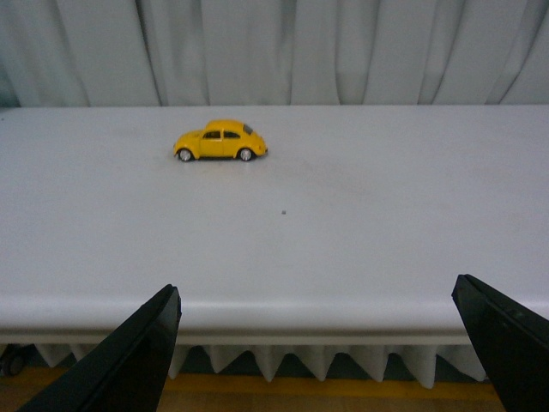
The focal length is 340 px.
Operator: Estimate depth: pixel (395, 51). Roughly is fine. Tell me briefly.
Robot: Depth: 609 mm.
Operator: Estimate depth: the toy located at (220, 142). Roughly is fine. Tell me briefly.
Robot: Depth: 469 mm.
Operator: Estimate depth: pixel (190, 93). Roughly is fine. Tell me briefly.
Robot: Depth: 665 mm.
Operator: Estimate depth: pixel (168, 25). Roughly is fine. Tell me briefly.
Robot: Depth: 587 mm.
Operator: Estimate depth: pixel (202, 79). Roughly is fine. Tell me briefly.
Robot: Depth: 650 mm.
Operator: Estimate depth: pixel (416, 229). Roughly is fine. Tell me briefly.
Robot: Depth: 359 mm.
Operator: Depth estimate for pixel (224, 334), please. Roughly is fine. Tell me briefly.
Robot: Its depth is about 277 mm.
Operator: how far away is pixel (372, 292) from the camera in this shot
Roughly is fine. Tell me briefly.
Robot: Pixel (372, 292) sits about 286 mm away.
